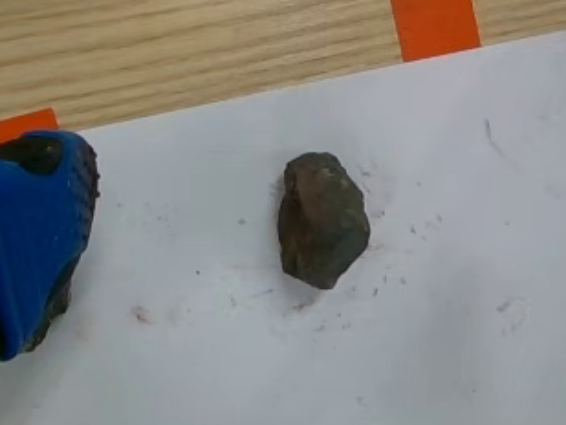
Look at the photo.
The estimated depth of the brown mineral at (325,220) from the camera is 147 mm.
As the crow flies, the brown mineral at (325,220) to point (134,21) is 63 mm.
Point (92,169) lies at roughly 127 mm from the camera.
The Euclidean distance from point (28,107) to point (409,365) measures 107 mm.
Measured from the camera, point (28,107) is 158 mm away.
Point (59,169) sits 108 mm from the camera.
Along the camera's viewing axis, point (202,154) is 165 mm out.
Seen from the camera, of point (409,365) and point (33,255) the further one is point (409,365).
